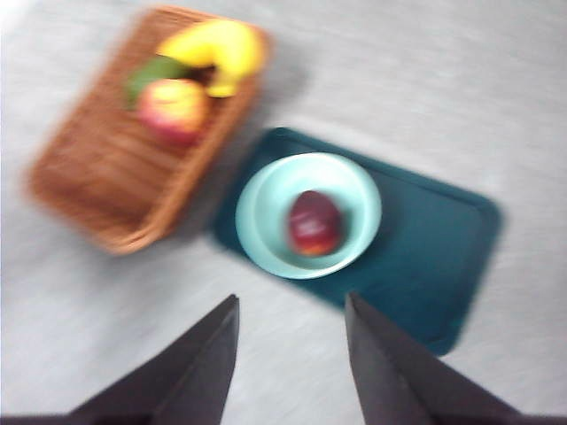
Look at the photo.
Question: Is the dark maroon plum located at (x=314, y=222) or is the spot at (x=367, y=77) the farther one from the camera?
A: the dark maroon plum located at (x=314, y=222) B: the spot at (x=367, y=77)
Answer: B

Question: How much is the distance from the dark maroon plum located at (x=314, y=222) to the dark tray located at (x=425, y=266)?
A: 11 cm B: 20 cm
Answer: A

Question: Distance of the dark tray located at (x=425, y=266) from the lens?
A: 37 cm B: 62 cm
Answer: A

Question: Where along the depth axis is the spot at (x=217, y=342), counting from the camera?
A: 10 cm B: 1 cm C: 2 cm D: 4 cm
Answer: A

Question: Depth to the teal bowl located at (x=267, y=208), please.
A: 20 cm B: 11 cm C: 39 cm
Answer: C

Question: Which one's further back, the spot at (x=36, y=383) or the spot at (x=277, y=264)?
A: the spot at (x=277, y=264) B: the spot at (x=36, y=383)
Answer: B

Question: What is the distance between the camera and the spot at (x=451, y=180)?
A: 40 cm B: 74 cm
Answer: A

Question: Which of the spot at (x=135, y=235) and the spot at (x=142, y=41) is at the greater distance from the camera?
A: the spot at (x=135, y=235) B: the spot at (x=142, y=41)
Answer: B

